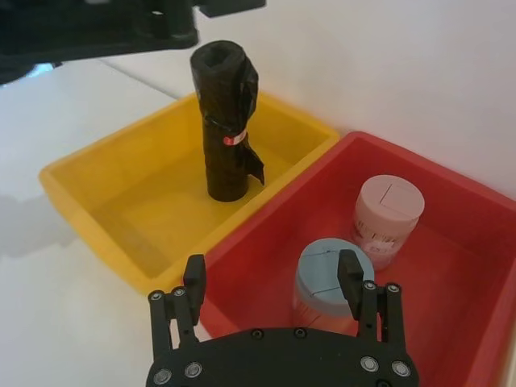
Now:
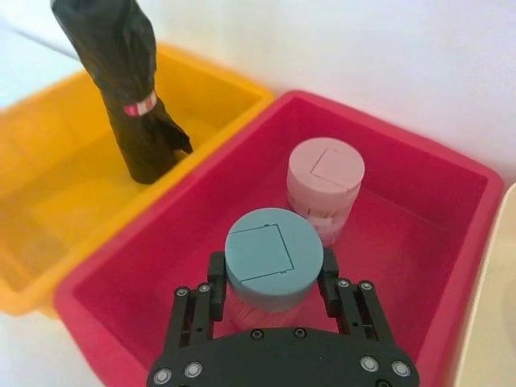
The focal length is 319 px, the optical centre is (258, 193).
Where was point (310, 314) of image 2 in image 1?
hidden
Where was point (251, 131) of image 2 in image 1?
[323, 165]
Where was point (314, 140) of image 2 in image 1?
[380, 176]
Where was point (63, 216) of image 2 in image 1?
[153, 223]
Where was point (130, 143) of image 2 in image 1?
[218, 167]
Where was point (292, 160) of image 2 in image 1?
[363, 190]
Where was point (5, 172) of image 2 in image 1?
[108, 183]
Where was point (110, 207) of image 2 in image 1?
[192, 219]
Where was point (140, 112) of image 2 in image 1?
[235, 142]
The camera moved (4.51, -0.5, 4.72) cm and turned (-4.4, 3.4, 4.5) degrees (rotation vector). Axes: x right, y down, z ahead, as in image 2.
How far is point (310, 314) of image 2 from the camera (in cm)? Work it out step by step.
In image 1: hidden, so can't triangulate
Estimated depth ≈ 22.4 cm
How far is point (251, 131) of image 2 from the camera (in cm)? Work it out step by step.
In image 1: (323, 165)
Lens distortion: small
Corrected for the turn = (323, 165) rotated by (4.4, -3.4, -4.5) degrees = (301, 136)
Shift in x = 301 − 251 = 50 px
Pixels from centre = 301 − 258 = 43 px
Depth = (focal length × move right − pixels from centre × move ahead) / shift = (319 × 4.51 − 43 × 4.72) / 50 = (1438.69 − 202.96) / 50 = 1235.73 / 50 = 24.7 cm
